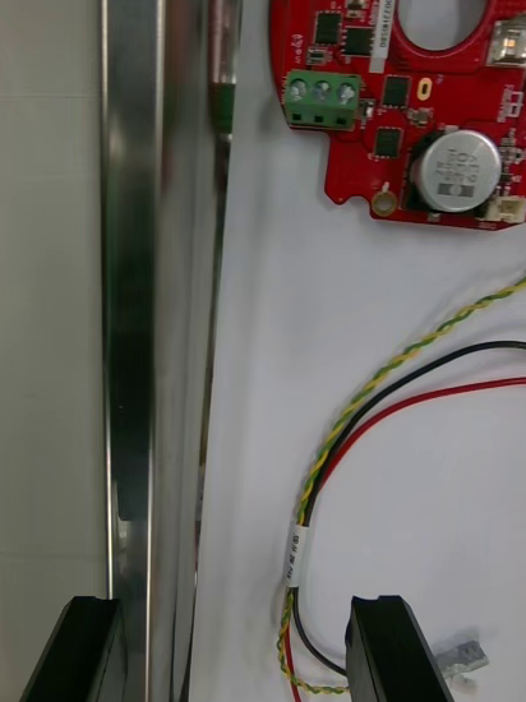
> Is the spot at pixel (250,377) farther from the camera than the spot at pixel (396,158), or is it the other way around?
the spot at pixel (250,377)
> How far off is the spot at pixel (262,151) from the spot at pixel (490,452) in cm?
~10.8 cm
> Give me the depth of the spot at pixel (262,151). I need it in cm.
~12.5 cm
